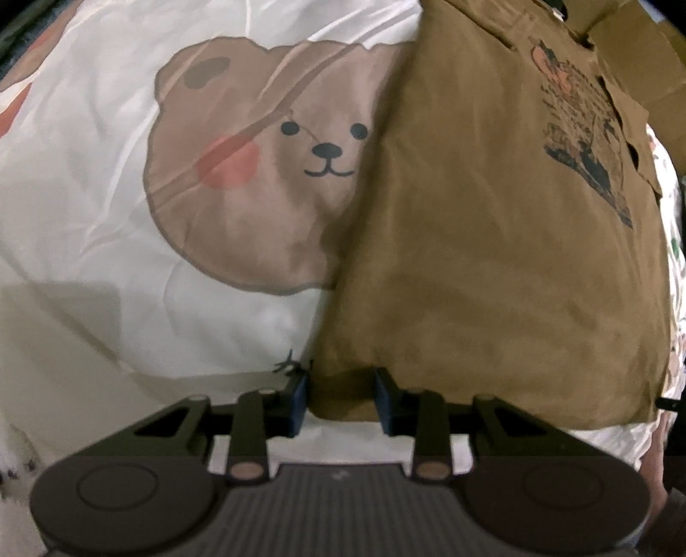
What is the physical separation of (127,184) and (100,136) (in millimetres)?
51

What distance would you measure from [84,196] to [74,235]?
0.082 feet

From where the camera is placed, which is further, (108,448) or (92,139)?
(92,139)

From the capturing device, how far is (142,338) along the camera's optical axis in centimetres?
15.1

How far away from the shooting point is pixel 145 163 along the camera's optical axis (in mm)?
153

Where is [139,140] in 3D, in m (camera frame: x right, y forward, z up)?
(-0.126, 0.152, 0.102)

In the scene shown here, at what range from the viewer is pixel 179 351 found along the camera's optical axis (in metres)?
0.16

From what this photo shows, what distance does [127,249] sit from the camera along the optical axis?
150mm

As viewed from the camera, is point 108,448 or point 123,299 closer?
point 108,448

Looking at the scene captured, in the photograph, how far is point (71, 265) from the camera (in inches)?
5.48

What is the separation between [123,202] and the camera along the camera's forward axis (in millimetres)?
150

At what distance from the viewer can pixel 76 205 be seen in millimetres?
140

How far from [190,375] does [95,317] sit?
6.8 cm

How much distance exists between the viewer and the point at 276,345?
0.565ft

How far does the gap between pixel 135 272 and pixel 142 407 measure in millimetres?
77

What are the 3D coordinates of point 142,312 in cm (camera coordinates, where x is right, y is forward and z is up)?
(-10.9, 15.2, -0.6)

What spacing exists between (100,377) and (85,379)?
0.01 m

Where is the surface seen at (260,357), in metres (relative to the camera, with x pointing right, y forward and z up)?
(-0.044, 0.170, -0.031)

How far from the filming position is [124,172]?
0.490ft

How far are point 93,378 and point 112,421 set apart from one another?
0.03 m
